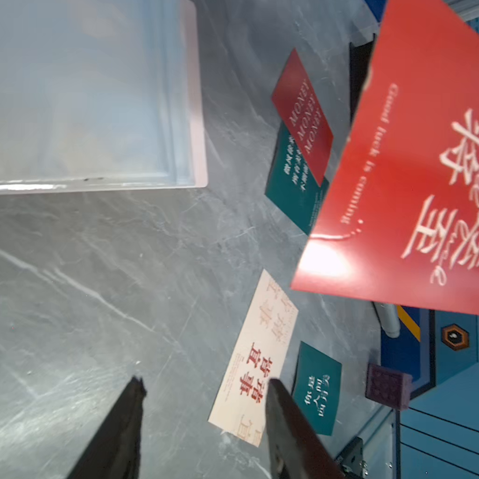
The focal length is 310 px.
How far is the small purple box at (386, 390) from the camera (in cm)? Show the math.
Physical span ~ 5.7 cm
Edges: (382, 404), (393, 370)
Span in pixels = sqrt((393 - 382)**2 + (404 - 370)**2) = 36 px
Depth = focal length * physical span / span in pixels = 310 * 5.7 / 36 = 49.1 cm
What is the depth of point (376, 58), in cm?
9.1
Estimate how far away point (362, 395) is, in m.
0.54
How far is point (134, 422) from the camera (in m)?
0.08
